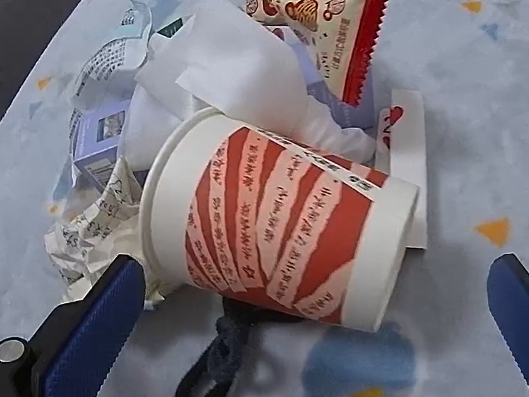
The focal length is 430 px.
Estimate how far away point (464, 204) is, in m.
0.192
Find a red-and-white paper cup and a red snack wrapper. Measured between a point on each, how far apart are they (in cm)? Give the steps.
Red-and-white paper cup: at (287, 220), depth ≈ 12.4 cm
Red snack wrapper: at (322, 19), depth ≈ 16.5 cm
Difference in the image plane ≈ 7.4 cm
Depth difference = 16.5 - 12.4 = 4.1 cm
Straight-line distance = √(difference in the image plane² + depth difference²) = √(7.4² + 4.1²) = 8.5 cm
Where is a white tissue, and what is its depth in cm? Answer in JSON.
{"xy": [231, 67], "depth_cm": 15.9}
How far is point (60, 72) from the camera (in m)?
0.306
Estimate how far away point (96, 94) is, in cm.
20.8
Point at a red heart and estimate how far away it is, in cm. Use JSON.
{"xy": [409, 151], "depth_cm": 19.8}
